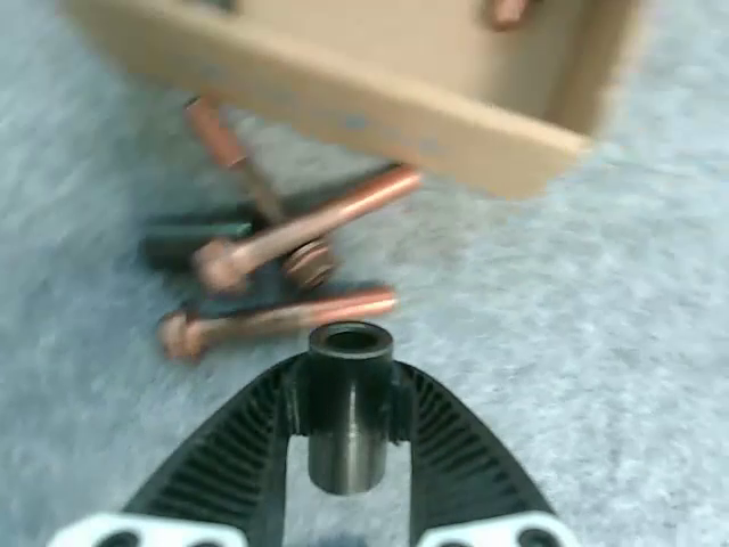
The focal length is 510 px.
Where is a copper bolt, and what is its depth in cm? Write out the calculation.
Pixel: (186, 335)
Edges: (158, 338), (385, 312)
Size in pixels = sqrt((385 - 158)^2 + (338 - 312)^2) = 228 px
True size: about 7.0 cm
Distance from the camera = focal length * true size / size in pixels = 510 * 7.0 / 228 = 15.7 cm
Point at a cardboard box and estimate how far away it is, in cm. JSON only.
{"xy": [403, 80], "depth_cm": 12.6}
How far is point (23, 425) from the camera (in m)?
0.17
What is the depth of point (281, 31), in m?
0.18
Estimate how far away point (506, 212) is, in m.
0.18
